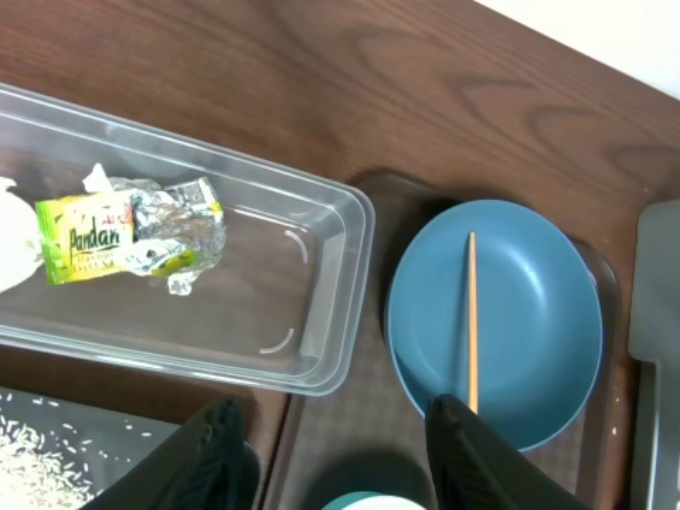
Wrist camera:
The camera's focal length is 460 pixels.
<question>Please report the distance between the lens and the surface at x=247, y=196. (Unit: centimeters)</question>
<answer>33.5</answer>
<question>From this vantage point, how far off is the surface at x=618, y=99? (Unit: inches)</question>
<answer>20.3</answer>
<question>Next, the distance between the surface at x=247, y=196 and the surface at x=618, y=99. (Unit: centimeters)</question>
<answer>43.8</answer>
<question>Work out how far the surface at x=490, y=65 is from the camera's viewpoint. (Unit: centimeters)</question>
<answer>46.9</answer>
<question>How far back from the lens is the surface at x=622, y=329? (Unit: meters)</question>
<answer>0.467</answer>
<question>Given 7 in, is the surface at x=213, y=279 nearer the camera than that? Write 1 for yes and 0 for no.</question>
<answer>0</answer>
